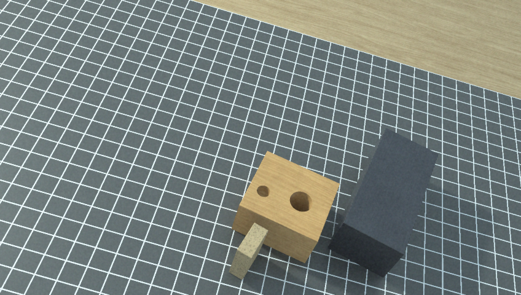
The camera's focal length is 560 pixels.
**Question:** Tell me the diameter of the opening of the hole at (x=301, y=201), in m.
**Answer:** 0.037

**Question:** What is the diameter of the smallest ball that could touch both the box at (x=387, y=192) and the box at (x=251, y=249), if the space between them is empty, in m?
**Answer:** 0.117

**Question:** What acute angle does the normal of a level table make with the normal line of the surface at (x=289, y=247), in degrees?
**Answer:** 90

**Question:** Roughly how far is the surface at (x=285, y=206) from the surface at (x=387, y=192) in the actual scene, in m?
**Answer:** 0.174

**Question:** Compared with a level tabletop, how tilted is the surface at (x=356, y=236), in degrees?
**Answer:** 90

